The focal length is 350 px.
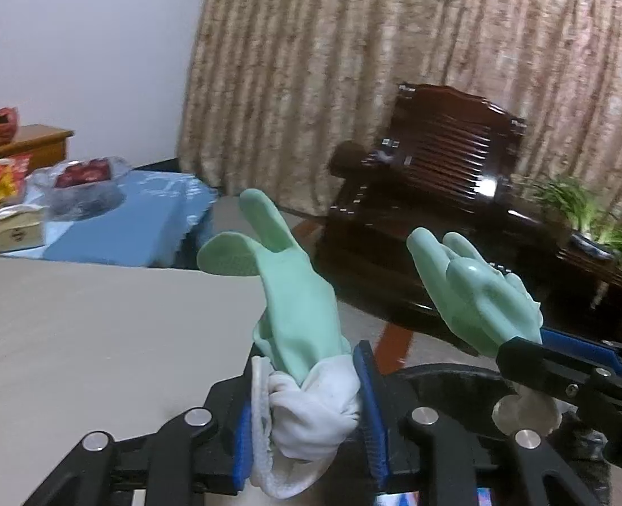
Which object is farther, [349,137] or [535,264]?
[349,137]

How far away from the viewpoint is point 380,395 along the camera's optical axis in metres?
0.09

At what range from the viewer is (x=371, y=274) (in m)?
1.33

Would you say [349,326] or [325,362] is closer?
[325,362]

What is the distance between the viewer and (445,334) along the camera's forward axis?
130.9cm

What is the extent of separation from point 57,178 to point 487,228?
153.3 cm

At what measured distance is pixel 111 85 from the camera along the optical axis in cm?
165.8

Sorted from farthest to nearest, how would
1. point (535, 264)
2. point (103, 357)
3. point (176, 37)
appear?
point (176, 37) → point (535, 264) → point (103, 357)

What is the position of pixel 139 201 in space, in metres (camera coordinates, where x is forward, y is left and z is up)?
(0.781, 0.426, 0.129)

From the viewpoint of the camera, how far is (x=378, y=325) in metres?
1.34

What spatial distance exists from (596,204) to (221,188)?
2347mm

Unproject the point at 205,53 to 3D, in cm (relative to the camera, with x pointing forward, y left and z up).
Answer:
(213.2, 75.9, 144.9)

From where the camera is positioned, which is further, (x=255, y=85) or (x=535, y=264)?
(x=255, y=85)

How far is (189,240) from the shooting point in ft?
3.37

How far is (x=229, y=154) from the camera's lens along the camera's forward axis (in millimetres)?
2315

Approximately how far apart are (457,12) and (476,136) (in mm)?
730

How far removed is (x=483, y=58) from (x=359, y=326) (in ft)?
5.05

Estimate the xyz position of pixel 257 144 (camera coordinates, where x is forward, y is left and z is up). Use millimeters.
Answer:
(2224, 356, 729)

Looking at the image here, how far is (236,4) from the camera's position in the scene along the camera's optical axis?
190.9 centimetres

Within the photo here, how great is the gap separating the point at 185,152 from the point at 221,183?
0.41 metres

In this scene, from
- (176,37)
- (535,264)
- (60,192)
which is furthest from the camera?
(176,37)

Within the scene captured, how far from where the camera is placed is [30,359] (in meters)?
0.31

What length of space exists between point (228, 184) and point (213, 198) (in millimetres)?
1405
